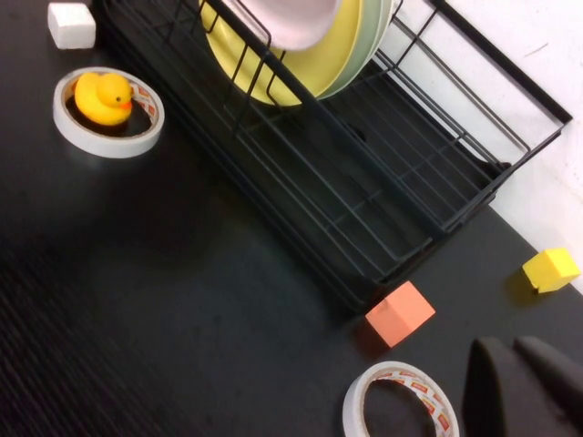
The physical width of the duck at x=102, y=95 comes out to 4.6 cm.
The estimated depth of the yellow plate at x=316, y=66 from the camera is 51.9 cm.
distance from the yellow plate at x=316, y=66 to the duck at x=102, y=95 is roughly 19.4 cm
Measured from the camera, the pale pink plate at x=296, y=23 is 51.0 cm away.
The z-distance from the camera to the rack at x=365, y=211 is 55.6 cm.
